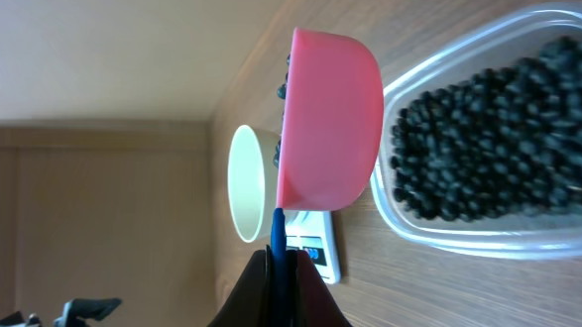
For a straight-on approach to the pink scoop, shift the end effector 16 mm right and 38 mm up.
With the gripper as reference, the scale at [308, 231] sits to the right.
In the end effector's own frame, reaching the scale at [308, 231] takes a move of 35 mm right, 224 mm down and 292 mm forward.
